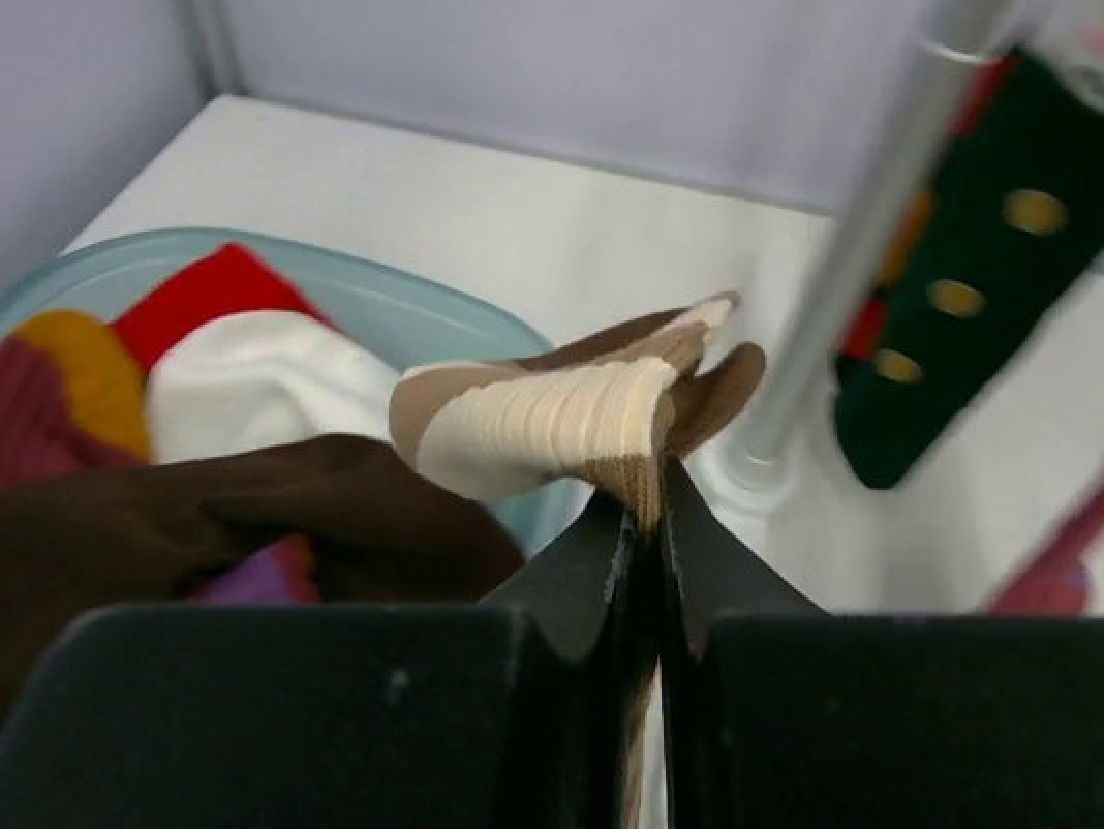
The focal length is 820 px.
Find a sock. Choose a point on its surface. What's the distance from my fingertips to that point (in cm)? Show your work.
Where the fingertips would meet: at (645, 478), depth ≈ 14.9 cm
Sock: at (590, 410), depth ≈ 11.8 cm
Forward = object depth − fingertip depth = 11.8 − 14.9 = -3.1 cm
Right of the fingertips ≈ -0.7 cm
Down from the fingertips ≈ -1.4 cm
Straight-line distance = √(forward² + right² + down²) = √((-3.1)² + (-0.7)² + (-1.4)²) = 3.5 cm
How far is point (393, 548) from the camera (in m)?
0.285
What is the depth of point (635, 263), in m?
0.533
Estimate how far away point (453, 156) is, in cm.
58.2
